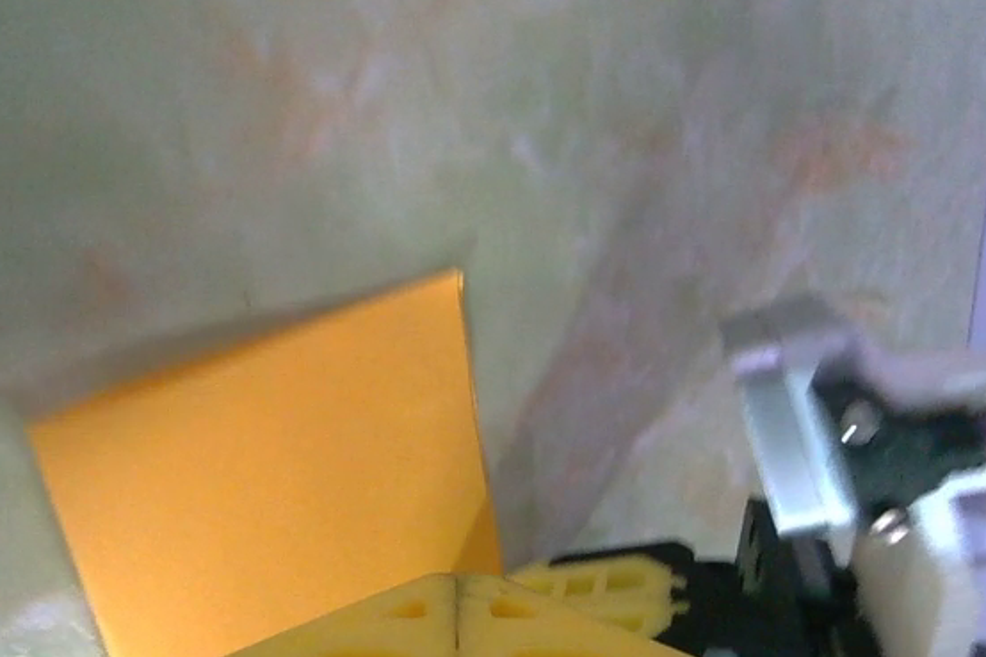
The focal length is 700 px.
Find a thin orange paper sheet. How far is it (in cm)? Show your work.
Location: (246, 490)
Edge pixels: (80, 574), (475, 430)
Span in pixels = √((475 - 80)² + (574 - 430)²) = 420 px
Physical span ≈ 9.5 cm
Distance = focal length · physical span / span in pixels = 700 · 9.5 / 420 = 15.8 cm
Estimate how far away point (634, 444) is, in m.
0.234
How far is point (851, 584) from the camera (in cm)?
15.7
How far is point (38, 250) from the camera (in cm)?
11.3
